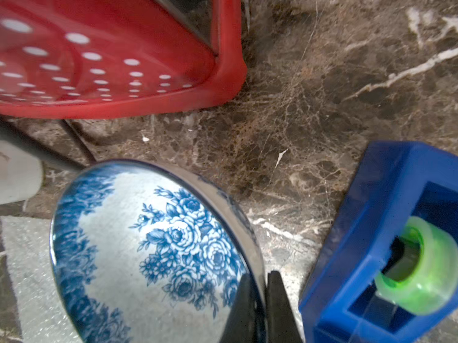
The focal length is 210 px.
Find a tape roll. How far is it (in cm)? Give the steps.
Pixel: (417, 284)
Opposite edges: (402, 307), (445, 231)
Apparent size = √((445 - 402)² + (307 - 231)²) = 87 px
True size ≈ 4.1 cm
Depth = focal length × true size / apparent size = 210 × 4.1 / 87 = 9.9 cm
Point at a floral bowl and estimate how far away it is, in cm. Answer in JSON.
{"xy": [156, 248], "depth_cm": 13.0}
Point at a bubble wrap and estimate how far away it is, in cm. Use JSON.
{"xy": [48, 330], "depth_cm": 25.8}
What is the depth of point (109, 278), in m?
0.12
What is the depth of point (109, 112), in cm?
17.8
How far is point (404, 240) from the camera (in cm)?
10.7
